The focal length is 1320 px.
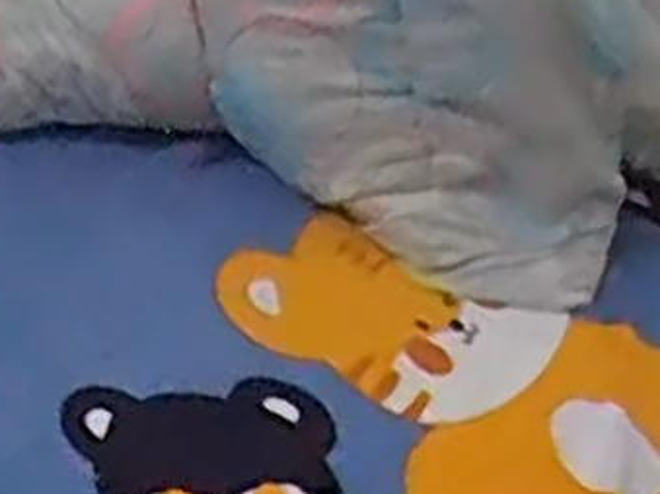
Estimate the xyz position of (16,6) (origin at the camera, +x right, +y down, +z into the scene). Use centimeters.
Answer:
(-25.2, -19.3, 104.0)

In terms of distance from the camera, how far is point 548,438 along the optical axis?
886mm

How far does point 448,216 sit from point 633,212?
156 mm

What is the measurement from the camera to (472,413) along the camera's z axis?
94.7 cm

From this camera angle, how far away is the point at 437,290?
99.1 cm

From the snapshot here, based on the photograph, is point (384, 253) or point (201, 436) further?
point (384, 253)

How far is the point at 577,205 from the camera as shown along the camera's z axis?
101.3cm

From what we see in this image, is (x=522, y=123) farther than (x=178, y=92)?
No

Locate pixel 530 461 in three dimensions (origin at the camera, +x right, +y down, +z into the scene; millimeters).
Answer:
(127, 137, 870)

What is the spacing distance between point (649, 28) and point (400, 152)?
208 millimetres

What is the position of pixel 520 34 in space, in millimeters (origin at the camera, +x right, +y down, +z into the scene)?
(129, -145, 905)

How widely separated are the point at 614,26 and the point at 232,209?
34.7 cm

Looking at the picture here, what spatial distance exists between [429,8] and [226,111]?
20.6cm

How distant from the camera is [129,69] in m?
1.051

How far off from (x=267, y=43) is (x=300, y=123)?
2.63 inches

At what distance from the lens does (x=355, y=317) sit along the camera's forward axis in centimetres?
97.9

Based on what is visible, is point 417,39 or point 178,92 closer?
point 417,39

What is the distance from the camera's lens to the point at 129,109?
1.073 metres

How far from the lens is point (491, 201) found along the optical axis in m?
0.995

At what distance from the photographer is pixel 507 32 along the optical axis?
0.906 m

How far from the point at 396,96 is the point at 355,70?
0.118 ft
